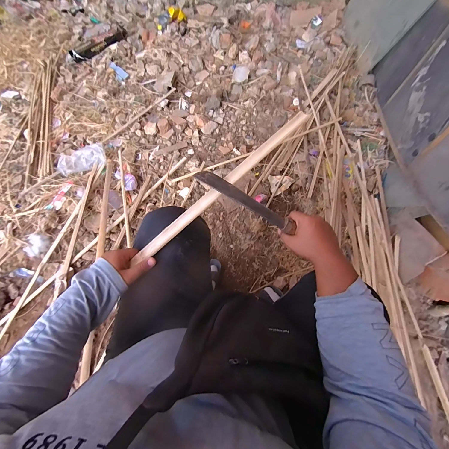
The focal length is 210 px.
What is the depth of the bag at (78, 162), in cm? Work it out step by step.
Endpoints: (56, 169), (104, 152)
Real size ≈ 23.6 cm
Size in pixels = √((104 − 56)² + (169 − 152)²) = 51 px
Distance from the camera = focal length × real size ÷ size in pixels = 210 × 23.6 ÷ 51 = 97.2 cm
